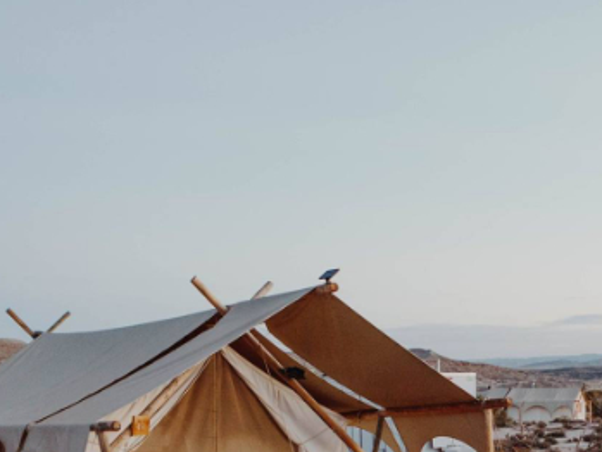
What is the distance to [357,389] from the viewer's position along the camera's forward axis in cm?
1046

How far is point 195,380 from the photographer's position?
9904mm

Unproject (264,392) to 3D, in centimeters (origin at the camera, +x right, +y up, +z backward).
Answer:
(-41, -200, -1009)

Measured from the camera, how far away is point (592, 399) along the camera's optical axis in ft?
140

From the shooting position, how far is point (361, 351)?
31.6ft

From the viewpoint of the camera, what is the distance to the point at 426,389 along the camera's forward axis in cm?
999

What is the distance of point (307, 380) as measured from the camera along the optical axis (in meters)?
10.4

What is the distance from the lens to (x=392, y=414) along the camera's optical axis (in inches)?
414

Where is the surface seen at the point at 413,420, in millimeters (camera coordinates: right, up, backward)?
(1464, -2534, -10717)

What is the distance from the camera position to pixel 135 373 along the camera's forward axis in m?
8.76

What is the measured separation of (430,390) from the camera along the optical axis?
998 centimetres

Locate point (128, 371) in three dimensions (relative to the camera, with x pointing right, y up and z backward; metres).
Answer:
(-1.71, -1.50, -8.79)
